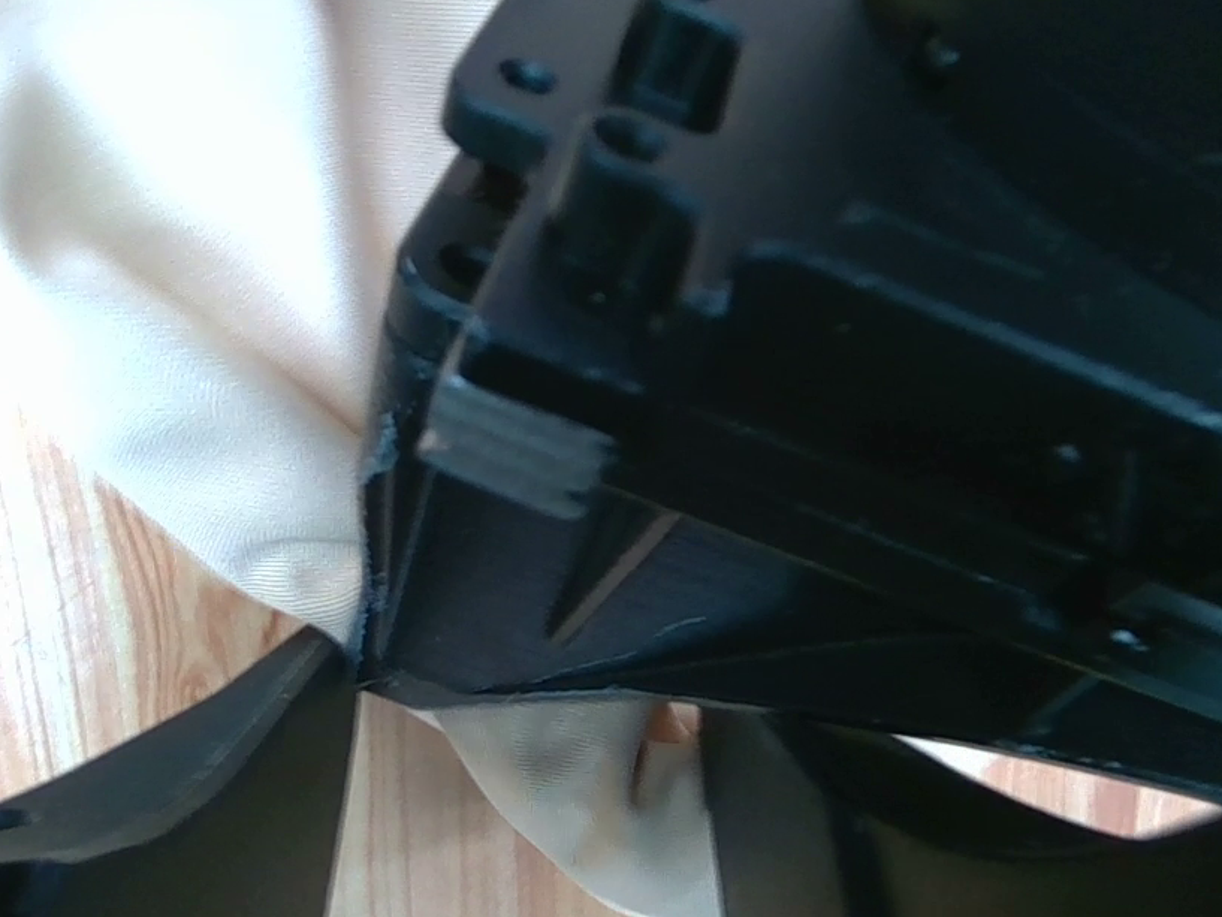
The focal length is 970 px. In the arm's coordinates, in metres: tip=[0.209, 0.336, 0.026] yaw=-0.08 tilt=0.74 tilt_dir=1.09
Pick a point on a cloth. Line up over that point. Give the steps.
Cloth: pixel (126, 169)
Spot straight below the gripper: (495, 619)
Gap right in the picture ≈ -0.051 m
Gap up in the picture ≈ 0.069 m
Picture right, in the arm's axes = (cos(yaw), sin(yaw)) = (cos(-0.08), sin(-0.08)) = (0.997, -0.080)
Picture up, in the arm's axes = (-sin(yaw), cos(yaw)) = (0.080, 0.997)
Move = gap right * picture right + gap up * picture up = -0.051 * (0.997, -0.080) + 0.069 * (0.080, 0.997) = (-0.045, 0.073) m
Goal = tip + move = (0.209, 0.336) + (-0.045, 0.073) = (0.164, 0.409) m
Distance to move = sqrt((-0.045)^2 + 0.073^2) = 0.086 m
Lined up already (within 0.02 m)? 0.086 >= 0.02, so no
